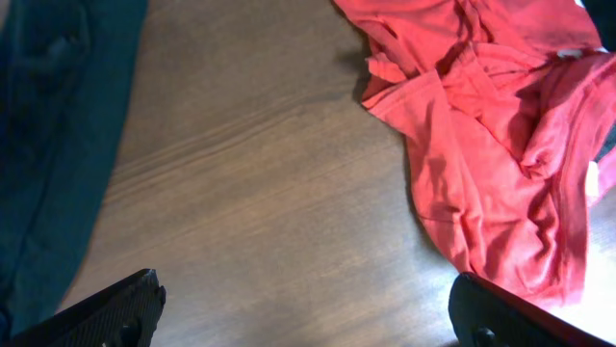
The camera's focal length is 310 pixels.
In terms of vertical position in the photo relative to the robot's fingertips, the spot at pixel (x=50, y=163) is further up.
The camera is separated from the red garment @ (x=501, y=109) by 31.5 centimeters.
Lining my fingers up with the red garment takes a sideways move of 19.9 centimeters to the right.
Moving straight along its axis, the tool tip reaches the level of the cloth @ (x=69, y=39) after 31.6 centimeters.
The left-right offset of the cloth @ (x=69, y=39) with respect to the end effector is 27.5 centimeters to the left.
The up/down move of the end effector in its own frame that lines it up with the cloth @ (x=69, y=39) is 6.3 centimeters up.
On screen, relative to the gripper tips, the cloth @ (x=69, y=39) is higher.
